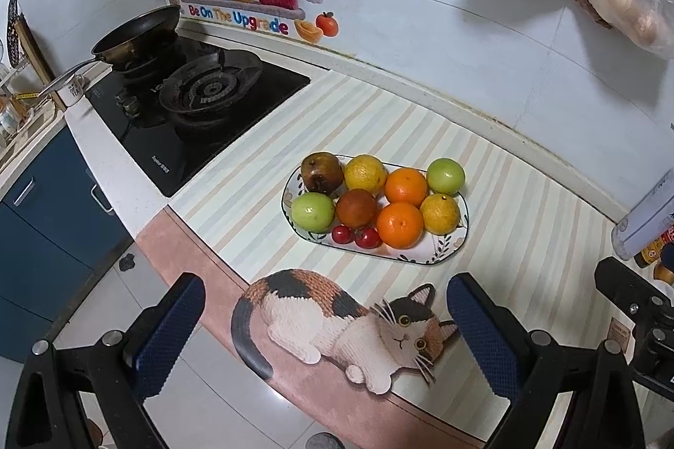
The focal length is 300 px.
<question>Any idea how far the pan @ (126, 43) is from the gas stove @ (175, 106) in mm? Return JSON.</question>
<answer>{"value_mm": 310}</answer>
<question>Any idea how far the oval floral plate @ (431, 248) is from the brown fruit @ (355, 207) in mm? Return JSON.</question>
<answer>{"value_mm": 128}</answer>
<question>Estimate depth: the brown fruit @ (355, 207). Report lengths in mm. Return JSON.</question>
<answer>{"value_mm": 380}</answer>
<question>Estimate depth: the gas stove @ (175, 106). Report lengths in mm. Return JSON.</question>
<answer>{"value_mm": 569}</answer>
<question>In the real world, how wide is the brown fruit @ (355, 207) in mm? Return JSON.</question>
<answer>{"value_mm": 53}</answer>
